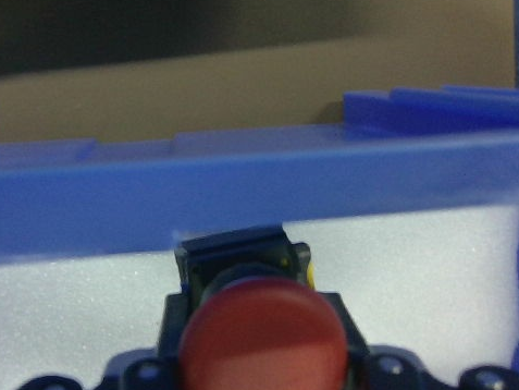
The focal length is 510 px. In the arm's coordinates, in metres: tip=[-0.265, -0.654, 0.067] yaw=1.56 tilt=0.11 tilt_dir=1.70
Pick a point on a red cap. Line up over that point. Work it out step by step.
Red cap: at (262, 343)
Going straight down, the gripper lands at: (252, 323)
Error right in the image ≈ -0.005 m
Error up in the image ≈ 0.015 m (measured parallel to the ground, though from here the point appears below the landing spot)
Image right, in the arm's axes = (cos(yaw), sin(yaw)) = (cos(1.56), sin(1.56)) = (0.011, 1.000)
Image up, in the arm's axes = (-sin(yaw), cos(yaw)) = (-1.000, 0.011)
Move = error right × image right + error up × image up = -0.005 × (0.011, 1.000) + 0.015 × (-1.000, 0.011) = (-0.015, -0.005) m
Goal = tip + move = (-0.265, -0.654) + (-0.015, -0.005) = (-0.280, -0.659) m
Distance to move = √((-0.015)² + (-0.005)²) = 0.016 m
Lined up already (within 0.02 m)? 0.016 < 0.02, so yes
